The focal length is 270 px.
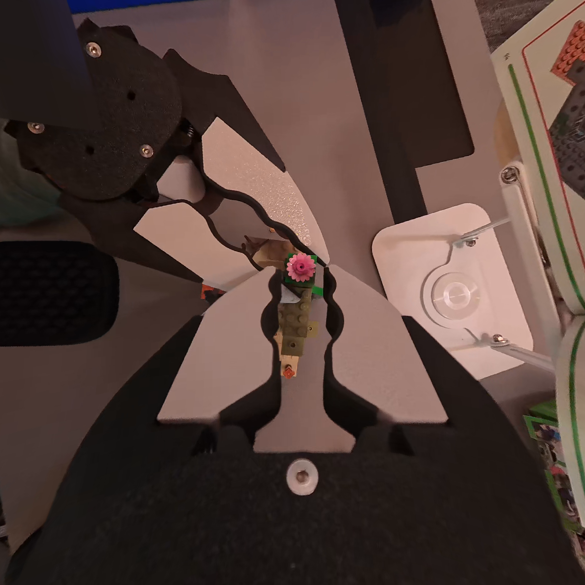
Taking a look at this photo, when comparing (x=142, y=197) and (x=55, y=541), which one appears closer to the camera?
(x=55, y=541)

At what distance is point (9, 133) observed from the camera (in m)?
0.12

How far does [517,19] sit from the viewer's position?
1.10 metres

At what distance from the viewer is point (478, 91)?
0.36 m

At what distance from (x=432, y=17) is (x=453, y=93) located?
115 millimetres

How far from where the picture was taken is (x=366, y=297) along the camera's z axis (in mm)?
103

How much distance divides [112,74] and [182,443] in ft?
0.49

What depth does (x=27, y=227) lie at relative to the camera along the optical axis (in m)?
0.35

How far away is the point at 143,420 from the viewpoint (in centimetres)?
6.4

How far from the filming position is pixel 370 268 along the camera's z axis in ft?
1.17

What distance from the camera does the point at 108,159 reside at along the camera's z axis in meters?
0.12

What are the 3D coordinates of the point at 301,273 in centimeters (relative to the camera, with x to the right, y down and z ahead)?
(0.5, -1.0, 14.1)

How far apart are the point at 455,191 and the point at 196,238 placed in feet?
1.21

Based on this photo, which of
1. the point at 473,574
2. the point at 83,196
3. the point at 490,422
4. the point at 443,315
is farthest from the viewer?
the point at 443,315

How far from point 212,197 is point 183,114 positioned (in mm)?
54

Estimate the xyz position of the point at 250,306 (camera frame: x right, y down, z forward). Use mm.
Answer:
(-15, 5, 99)

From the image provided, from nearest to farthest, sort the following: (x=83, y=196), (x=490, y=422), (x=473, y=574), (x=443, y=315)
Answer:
(x=473, y=574)
(x=490, y=422)
(x=83, y=196)
(x=443, y=315)

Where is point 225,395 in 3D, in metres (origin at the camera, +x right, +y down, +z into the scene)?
(-0.017, 0.026, 0.069)

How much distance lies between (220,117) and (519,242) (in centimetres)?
21.3

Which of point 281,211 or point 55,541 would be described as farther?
point 281,211

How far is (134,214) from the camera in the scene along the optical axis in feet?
0.43

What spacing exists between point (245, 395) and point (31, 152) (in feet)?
0.46

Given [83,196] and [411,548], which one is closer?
[411,548]
